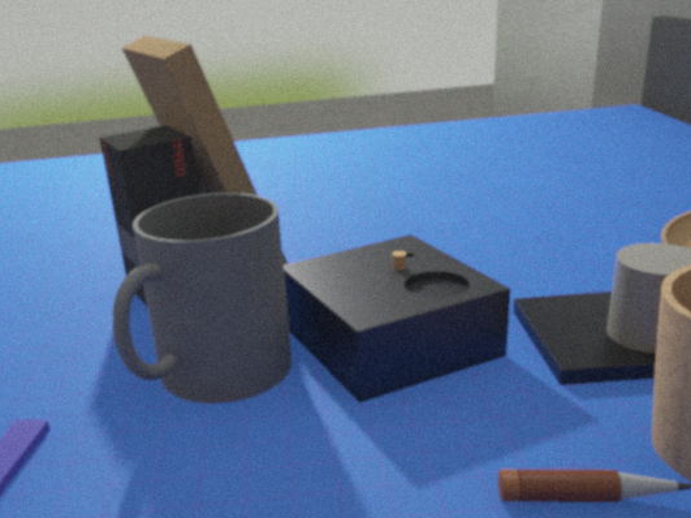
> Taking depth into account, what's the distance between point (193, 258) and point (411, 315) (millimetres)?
134
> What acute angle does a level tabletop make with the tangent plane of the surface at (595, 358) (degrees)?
0
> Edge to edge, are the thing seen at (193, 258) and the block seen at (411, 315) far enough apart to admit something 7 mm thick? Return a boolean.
true
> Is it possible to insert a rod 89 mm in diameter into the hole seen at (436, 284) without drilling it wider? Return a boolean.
false
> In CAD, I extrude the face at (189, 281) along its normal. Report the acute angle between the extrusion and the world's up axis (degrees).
90
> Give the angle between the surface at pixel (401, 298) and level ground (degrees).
1
